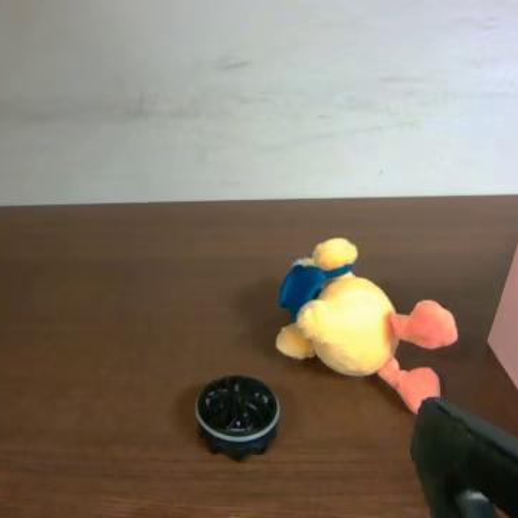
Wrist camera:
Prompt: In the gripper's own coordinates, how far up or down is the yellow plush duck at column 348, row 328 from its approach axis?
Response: 10.2 cm down

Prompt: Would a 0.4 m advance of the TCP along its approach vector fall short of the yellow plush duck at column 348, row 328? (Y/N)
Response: N

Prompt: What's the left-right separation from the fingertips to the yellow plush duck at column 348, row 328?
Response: 10.0 cm right

